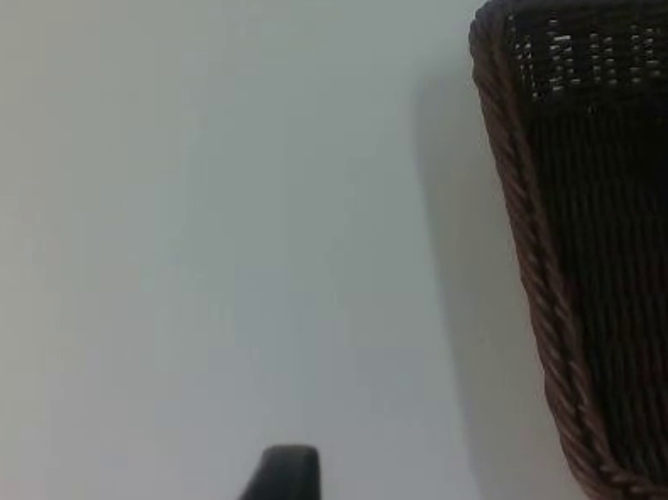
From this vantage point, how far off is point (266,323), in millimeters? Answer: 480 mm
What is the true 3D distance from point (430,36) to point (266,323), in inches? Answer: 8.8 in
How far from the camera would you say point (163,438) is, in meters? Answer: 0.444 m
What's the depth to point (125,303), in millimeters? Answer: 489 mm
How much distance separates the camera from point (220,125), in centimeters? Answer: 56.3 cm
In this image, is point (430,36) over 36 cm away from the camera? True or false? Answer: True
